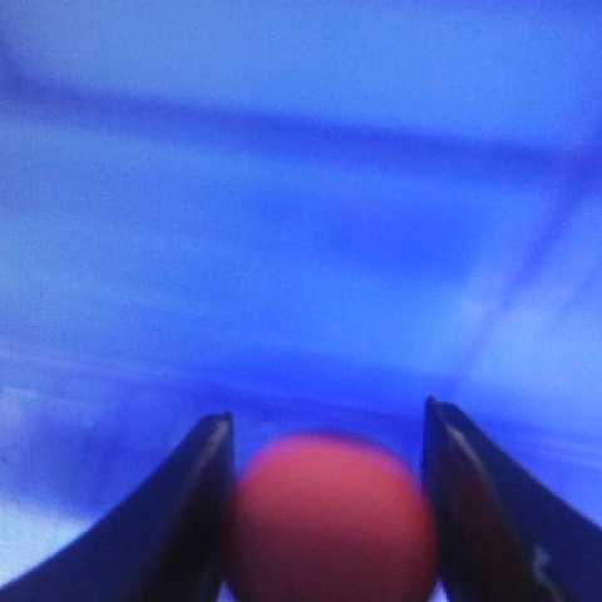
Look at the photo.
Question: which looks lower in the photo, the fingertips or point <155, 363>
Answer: The fingertips

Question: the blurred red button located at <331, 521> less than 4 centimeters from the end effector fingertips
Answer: Yes

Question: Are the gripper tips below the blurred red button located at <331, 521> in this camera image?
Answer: No

